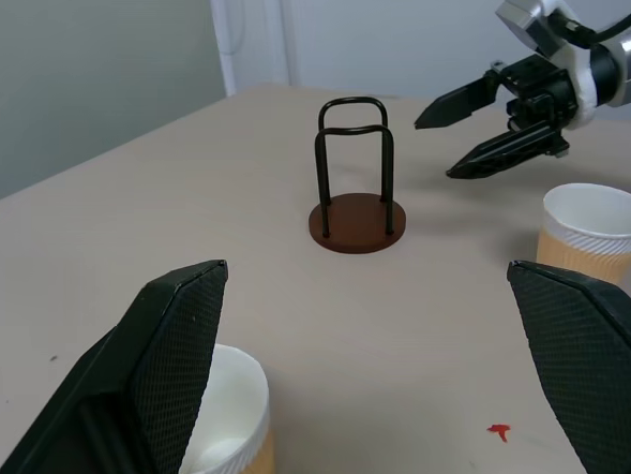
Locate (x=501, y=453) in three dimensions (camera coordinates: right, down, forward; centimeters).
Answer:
(11.1, 12.9, 24.3)

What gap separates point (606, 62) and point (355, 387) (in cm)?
31.3

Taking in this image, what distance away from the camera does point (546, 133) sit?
1.021ft

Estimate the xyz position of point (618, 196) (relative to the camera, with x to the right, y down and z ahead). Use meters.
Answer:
(0.228, -0.030, 0.308)

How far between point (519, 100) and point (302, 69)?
31.03 inches

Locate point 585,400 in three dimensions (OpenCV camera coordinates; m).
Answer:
(0.048, 0.029, 0.073)

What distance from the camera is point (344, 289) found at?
0.372m

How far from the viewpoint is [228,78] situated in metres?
1.132

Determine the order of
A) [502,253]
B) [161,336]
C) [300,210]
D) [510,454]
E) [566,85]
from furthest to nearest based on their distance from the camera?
[300,210], [502,253], [566,85], [510,454], [161,336]

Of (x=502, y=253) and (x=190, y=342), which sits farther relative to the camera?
(x=502, y=253)

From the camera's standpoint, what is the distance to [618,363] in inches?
2.54

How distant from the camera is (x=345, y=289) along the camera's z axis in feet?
1.221

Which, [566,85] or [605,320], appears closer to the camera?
[605,320]

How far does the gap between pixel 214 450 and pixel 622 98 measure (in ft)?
1.311

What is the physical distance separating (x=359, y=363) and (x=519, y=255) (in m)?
0.188

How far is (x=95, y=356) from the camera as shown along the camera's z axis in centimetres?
6.3

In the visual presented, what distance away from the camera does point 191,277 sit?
84 mm

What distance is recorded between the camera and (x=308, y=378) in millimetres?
301

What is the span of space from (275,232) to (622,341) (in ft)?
1.307

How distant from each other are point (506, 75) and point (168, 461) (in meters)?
0.370

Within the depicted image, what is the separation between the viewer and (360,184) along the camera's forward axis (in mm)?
507

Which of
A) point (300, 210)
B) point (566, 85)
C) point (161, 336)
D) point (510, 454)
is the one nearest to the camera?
point (161, 336)

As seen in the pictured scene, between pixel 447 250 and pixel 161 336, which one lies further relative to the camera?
pixel 447 250
